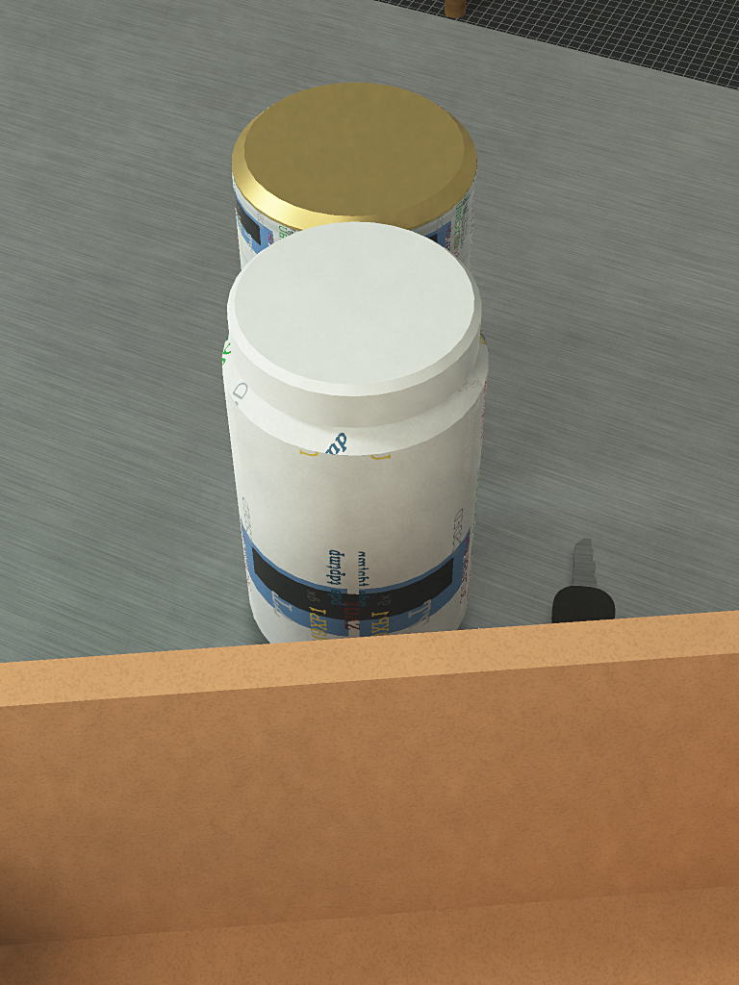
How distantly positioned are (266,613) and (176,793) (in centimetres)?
10.8

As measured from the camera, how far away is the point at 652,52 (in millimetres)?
1799

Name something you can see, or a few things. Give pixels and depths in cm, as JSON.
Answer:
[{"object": "jar", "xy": [356, 431], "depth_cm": 34.5}]

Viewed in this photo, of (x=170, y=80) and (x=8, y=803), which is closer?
(x=8, y=803)

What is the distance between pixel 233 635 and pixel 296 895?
0.326 feet

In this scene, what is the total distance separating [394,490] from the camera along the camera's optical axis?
0.358m

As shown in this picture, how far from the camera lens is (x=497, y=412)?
0.502m

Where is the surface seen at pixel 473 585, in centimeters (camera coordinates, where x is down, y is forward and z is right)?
(3.0, 45.3, 3.4)

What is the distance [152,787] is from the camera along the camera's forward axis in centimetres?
31.6

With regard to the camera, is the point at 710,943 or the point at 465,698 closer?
the point at 465,698

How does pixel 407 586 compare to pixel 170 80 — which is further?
pixel 170 80

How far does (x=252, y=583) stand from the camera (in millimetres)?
420

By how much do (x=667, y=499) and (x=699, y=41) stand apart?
149.5cm

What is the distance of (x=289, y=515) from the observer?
371mm

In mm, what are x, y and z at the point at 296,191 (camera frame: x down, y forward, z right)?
(-87, 408, -21)

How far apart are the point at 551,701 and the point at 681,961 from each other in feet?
0.370

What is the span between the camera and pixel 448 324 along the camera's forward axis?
34.7 cm

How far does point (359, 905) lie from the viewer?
0.373 m
